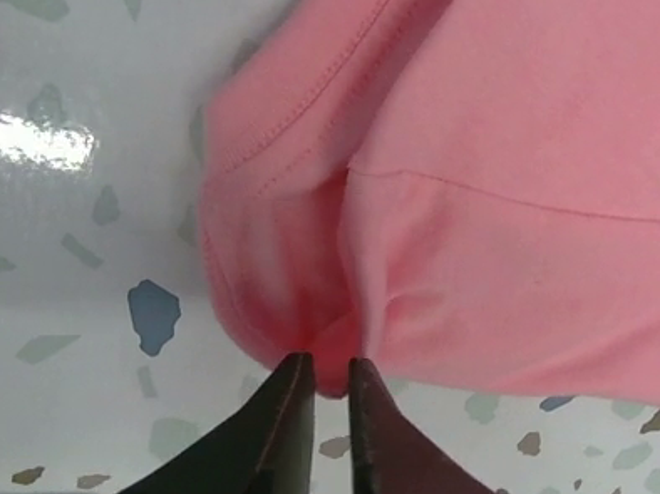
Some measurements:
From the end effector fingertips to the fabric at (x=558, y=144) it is 0.078 meters.
